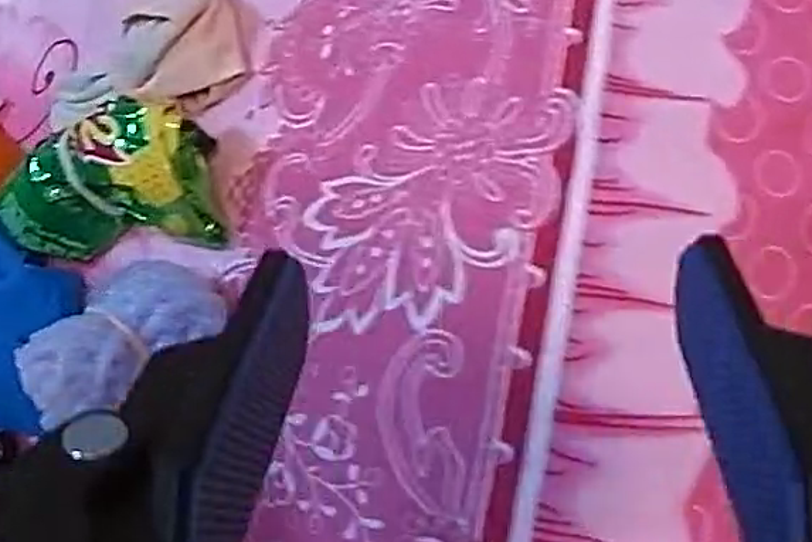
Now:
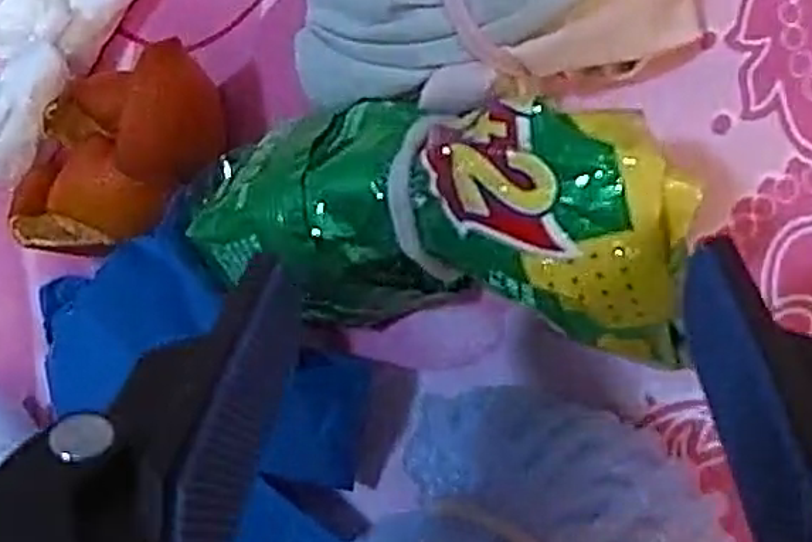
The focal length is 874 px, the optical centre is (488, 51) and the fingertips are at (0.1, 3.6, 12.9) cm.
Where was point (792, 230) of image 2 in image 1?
[281, 163]
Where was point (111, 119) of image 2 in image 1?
out of view
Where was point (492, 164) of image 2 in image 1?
[94, 124]
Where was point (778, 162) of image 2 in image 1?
[274, 128]
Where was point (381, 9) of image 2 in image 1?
[85, 82]
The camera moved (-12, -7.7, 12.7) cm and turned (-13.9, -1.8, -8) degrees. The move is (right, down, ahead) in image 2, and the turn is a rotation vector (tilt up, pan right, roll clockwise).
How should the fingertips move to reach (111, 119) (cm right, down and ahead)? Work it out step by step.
Match in image 1: out of view, so can't triangulate
Depth ≈ 20.6 cm
Right of the camera ≈ -9.5 cm
Down from the camera ≈ 1.7 cm
Offset = (right, down, depth) - fingertips = (-9.5, 1.7, 20.6) - (0.1, 3.6, 12.9) = (-9.6, -1.9, 7.7) cm
Between the fingers? no
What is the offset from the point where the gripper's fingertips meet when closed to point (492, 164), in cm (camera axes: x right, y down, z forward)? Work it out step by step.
Match in image 1: (94, 124)
Lens distortion: too large to triangulate
Depth ≈ 14.0 cm
Right of the camera = (x - centre x) * depth / focal length = (492 - 488) * 14.0 / 874 = 0.1 cm
Down from the camera = (y - centre y) * depth / focal length = (164 - 51) * 14.0 / 874 = 1.8 cm
Offset = (right, down, depth) - fingertips = (0.1, 1.8, 14.0) - (0.1, 3.6, 12.9) = (0.0, -1.8, 1.1) cm
Between the fingers? no
